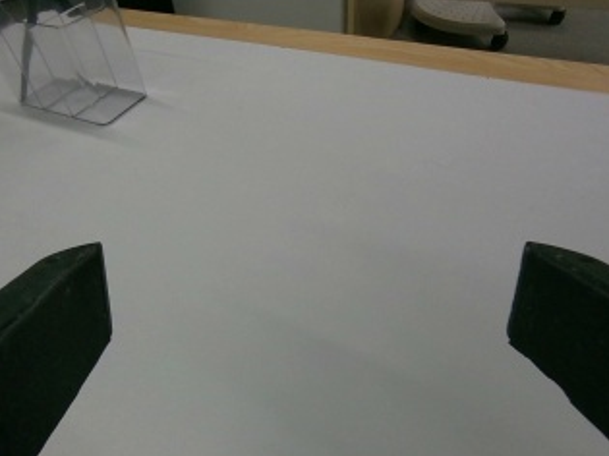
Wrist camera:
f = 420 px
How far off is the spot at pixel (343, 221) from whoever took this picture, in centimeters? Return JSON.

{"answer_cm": 25.7}

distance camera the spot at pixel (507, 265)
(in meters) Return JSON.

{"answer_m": 0.229}

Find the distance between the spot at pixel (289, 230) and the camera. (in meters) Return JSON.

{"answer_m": 0.254}

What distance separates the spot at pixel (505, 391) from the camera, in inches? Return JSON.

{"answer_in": 7.2}

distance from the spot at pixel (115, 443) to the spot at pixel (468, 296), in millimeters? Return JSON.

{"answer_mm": 178}

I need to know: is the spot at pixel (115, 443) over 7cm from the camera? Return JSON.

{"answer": true}

